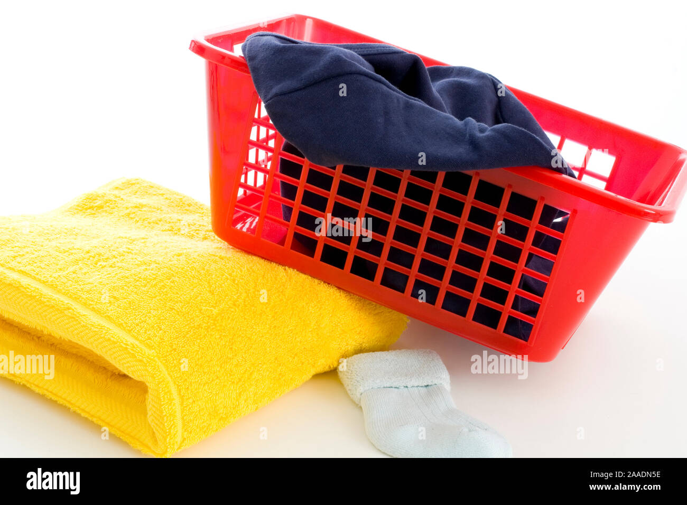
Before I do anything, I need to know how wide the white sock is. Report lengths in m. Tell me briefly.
The width of the white sock is 0.063 m.
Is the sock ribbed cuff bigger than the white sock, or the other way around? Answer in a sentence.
When the sock ribbed cuff is compared to the white sock, the one with the greater longest dimension is the white sock.
